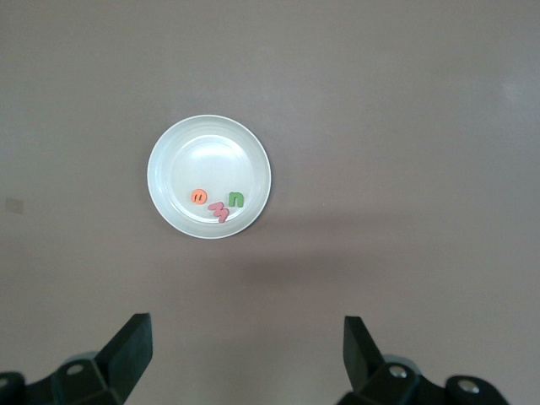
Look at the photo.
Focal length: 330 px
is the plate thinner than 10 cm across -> no
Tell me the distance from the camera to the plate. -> I'd estimate 53.8 cm.
